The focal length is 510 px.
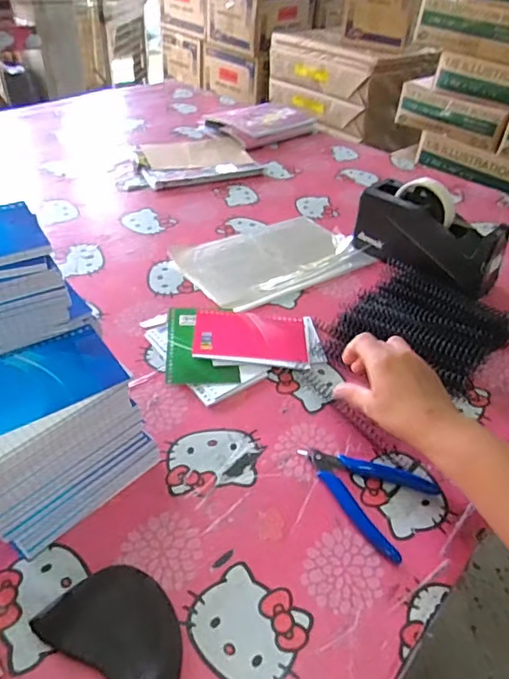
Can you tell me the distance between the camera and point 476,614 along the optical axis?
1.165 metres

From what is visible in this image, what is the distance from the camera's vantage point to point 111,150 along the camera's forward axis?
40.17 inches

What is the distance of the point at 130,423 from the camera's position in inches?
16.92

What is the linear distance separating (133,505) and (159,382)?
14.2 cm

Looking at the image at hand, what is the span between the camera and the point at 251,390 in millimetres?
545

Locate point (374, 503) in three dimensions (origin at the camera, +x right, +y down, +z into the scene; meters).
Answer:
(0.106, 0.145, 0.452)

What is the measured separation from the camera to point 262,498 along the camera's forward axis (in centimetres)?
44.8

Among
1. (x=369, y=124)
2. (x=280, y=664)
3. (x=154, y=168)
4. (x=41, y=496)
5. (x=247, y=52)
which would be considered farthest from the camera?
(x=247, y=52)

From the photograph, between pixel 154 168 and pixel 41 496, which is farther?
pixel 154 168

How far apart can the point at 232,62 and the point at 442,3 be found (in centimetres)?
117.5

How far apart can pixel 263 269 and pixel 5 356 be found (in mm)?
389

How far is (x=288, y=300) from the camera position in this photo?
665 mm

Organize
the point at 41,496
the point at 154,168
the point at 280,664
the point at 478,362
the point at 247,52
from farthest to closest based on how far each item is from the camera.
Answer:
1. the point at 247,52
2. the point at 154,168
3. the point at 478,362
4. the point at 41,496
5. the point at 280,664

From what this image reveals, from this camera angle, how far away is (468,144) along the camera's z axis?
1.719 meters

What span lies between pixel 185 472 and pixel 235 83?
253.5cm

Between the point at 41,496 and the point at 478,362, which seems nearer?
the point at 41,496

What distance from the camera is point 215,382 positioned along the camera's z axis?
53.8cm

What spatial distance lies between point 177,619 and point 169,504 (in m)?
0.093

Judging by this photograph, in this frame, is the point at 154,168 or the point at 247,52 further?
the point at 247,52

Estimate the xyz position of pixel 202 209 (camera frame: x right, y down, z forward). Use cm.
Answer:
(-8.7, -21.6, 84.8)

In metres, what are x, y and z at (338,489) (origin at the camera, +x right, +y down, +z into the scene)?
(0.075, 0.132, 0.451)

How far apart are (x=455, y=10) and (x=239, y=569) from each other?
1823 mm

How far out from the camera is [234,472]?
18.32 inches
